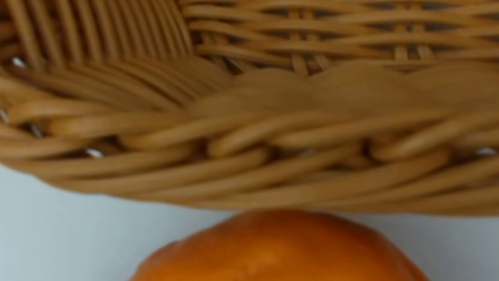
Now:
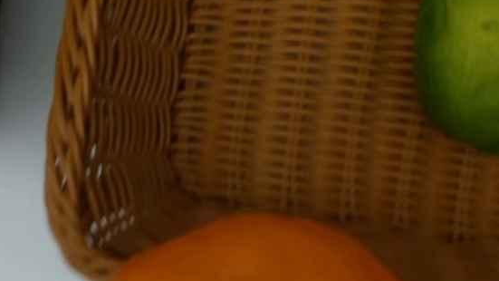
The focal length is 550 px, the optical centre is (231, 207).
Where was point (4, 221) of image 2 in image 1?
out of view
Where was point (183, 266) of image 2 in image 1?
moved
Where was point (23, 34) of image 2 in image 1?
out of view
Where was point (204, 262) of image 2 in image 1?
moved
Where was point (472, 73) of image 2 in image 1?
out of view
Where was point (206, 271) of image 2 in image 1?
moved
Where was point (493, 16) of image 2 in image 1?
out of view
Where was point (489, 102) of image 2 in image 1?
out of view
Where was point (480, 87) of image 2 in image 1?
out of view
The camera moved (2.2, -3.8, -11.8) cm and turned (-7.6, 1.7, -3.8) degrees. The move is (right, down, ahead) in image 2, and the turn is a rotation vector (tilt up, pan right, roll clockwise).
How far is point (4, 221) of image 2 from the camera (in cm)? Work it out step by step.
Same point in image 1: out of view, so can't triangulate
Depth by eye ≈ 27.9 cm
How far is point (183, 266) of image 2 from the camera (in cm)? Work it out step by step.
Same point in image 1: it moved, so can't triangulate
Depth by eye ≈ 10.0 cm
